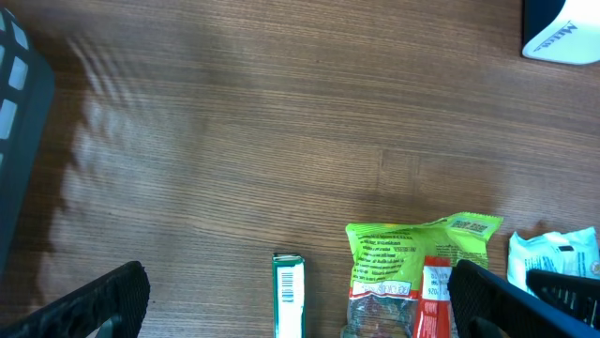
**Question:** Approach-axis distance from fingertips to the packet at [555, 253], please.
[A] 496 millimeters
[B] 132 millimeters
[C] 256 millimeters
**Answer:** B

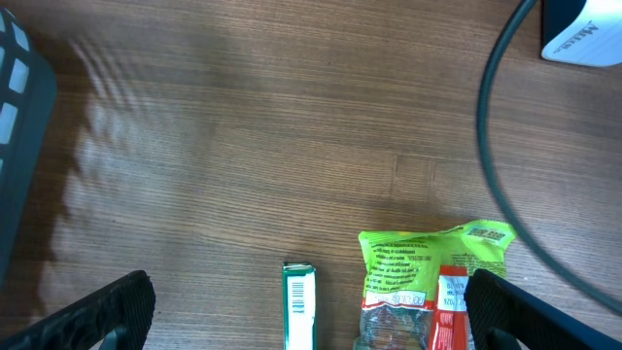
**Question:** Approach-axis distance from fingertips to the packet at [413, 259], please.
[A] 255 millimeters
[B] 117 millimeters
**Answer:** B

